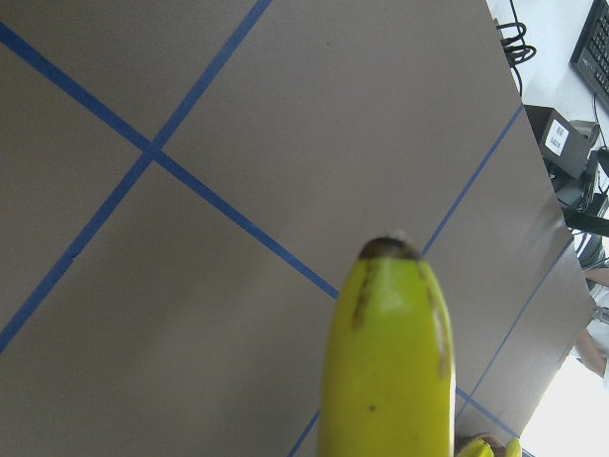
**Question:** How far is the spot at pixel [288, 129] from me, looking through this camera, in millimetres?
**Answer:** 443 millimetres from the camera.

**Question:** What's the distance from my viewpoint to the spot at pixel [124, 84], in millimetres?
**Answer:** Roughly 343 millimetres.

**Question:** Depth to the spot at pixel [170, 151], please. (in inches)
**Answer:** 15.0 inches.

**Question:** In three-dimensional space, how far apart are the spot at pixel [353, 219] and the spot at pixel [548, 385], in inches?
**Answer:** That's roughly 36.3 inches.

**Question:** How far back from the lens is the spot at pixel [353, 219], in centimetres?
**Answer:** 53.6 centimetres from the camera.

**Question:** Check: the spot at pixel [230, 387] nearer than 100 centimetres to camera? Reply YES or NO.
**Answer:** YES

